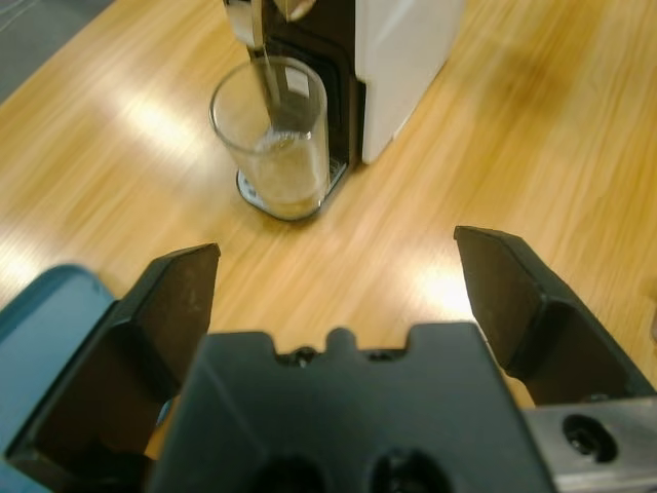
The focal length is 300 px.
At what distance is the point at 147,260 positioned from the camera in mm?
273

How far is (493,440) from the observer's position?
0.135 feet

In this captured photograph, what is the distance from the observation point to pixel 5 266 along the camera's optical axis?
0.276 metres

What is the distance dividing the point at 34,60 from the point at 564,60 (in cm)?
221.1

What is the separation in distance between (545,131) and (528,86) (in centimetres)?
5.9

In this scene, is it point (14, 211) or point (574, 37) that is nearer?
point (14, 211)

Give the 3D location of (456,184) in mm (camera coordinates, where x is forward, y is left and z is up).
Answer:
(286, -114, 77)

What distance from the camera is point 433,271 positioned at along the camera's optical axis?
261 millimetres

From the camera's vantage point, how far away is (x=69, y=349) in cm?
24.8

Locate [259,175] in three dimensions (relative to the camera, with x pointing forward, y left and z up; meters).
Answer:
(0.204, 0.051, 0.061)

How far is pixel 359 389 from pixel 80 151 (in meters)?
0.404

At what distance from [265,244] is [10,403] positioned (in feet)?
0.791

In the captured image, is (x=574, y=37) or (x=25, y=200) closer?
(x=25, y=200)

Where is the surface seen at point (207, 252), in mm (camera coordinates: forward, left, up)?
(110, 46, 5)

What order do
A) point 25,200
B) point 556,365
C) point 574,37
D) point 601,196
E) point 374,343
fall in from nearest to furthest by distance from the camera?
point 556,365 → point 374,343 → point 601,196 → point 25,200 → point 574,37

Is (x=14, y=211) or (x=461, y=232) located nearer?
(x=461, y=232)

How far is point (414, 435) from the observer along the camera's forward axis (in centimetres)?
4.2

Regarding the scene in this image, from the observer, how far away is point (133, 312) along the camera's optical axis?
7.3 centimetres

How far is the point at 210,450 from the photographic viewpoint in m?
0.041

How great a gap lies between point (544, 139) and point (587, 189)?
0.064 m

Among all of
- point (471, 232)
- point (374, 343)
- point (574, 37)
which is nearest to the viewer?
point (471, 232)

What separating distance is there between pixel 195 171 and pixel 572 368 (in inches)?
12.71

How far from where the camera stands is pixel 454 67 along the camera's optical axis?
33.0cm
